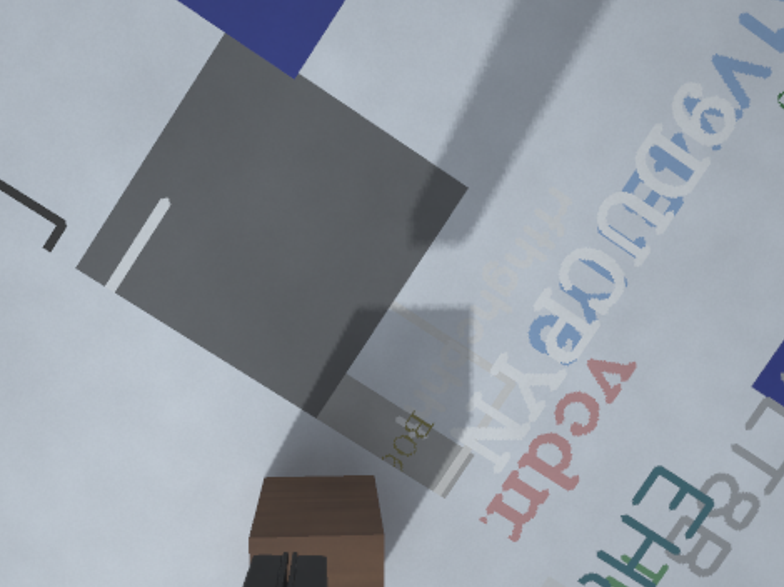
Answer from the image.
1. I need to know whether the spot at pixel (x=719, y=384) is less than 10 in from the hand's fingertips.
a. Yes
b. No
a.
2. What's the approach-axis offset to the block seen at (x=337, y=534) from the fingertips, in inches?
0.5 in
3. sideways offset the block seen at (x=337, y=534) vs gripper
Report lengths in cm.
1.0 cm right
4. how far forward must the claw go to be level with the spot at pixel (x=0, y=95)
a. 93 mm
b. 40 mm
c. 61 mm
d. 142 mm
b.
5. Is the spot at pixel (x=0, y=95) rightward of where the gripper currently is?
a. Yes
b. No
b.
